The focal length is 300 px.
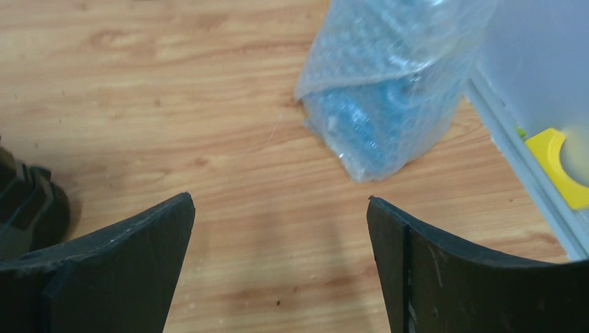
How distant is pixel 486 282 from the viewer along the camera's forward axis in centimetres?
5.6

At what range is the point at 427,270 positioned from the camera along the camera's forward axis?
0.081 m

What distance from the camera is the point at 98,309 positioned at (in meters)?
0.077

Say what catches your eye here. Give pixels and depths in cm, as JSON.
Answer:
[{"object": "case", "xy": [28, 208], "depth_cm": 18.0}]

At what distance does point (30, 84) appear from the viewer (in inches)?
11.60

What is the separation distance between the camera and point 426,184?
9.66 inches

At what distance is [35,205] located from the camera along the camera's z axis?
184mm

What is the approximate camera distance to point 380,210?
124 millimetres

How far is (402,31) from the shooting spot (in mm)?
167

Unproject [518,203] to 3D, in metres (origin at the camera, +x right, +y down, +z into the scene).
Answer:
(0.184, 0.031, 0.238)

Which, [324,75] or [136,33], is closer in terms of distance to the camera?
[324,75]

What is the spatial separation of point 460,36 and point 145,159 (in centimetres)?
24.6

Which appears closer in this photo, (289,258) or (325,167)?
(289,258)

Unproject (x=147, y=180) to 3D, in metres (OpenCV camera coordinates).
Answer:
(-0.118, 0.013, 0.243)

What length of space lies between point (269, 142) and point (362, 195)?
92 millimetres

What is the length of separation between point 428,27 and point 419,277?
0.134 meters

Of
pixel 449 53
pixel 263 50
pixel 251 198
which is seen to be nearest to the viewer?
pixel 449 53

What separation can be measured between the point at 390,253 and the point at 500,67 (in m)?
0.348
